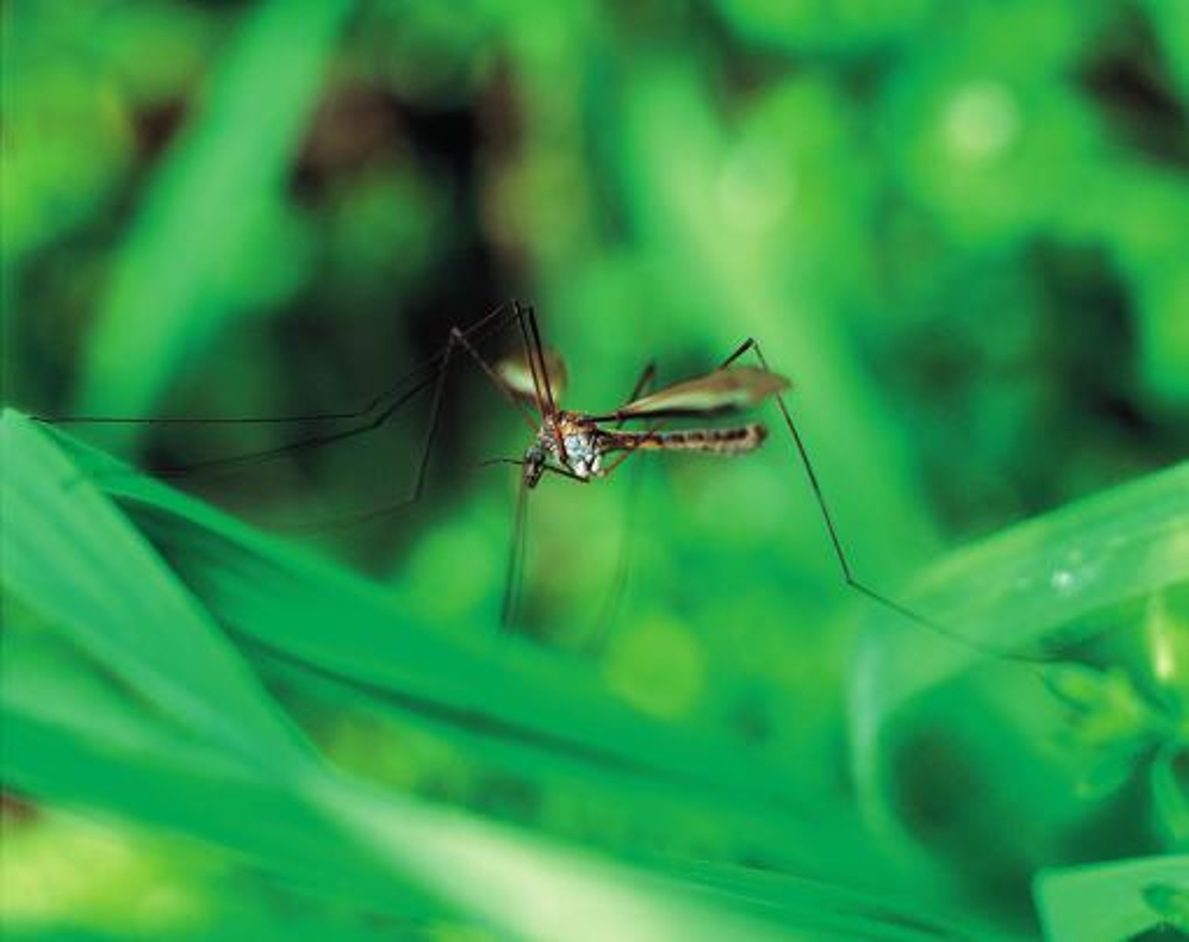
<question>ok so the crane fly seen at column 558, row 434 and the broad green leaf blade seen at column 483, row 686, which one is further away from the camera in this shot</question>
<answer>The crane fly</answer>
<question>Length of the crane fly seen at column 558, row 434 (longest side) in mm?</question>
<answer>68 millimetres</answer>
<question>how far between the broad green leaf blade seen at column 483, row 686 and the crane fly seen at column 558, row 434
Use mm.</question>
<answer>26 millimetres</answer>
